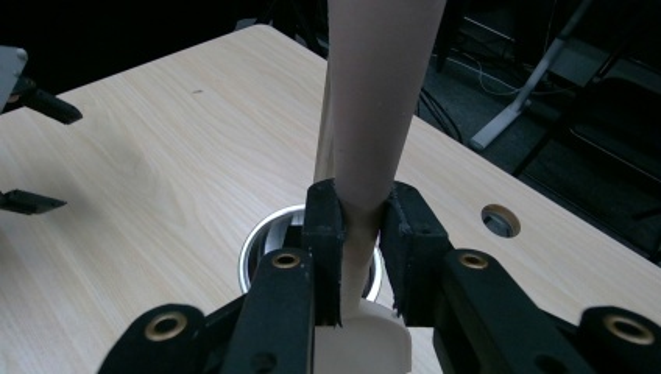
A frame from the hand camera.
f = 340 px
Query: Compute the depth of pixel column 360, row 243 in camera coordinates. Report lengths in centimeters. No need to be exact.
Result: Estimated at 10 centimeters.
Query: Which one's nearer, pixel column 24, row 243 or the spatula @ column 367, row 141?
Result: The spatula @ column 367, row 141.
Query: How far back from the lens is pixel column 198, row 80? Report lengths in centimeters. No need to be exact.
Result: 57 centimeters, roughly.
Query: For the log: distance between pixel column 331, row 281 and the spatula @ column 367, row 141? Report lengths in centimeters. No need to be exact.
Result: Roughly 3 centimeters.
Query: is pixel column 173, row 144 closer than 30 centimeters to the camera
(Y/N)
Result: N
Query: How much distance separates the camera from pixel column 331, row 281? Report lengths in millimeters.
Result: It's about 78 millimeters away.
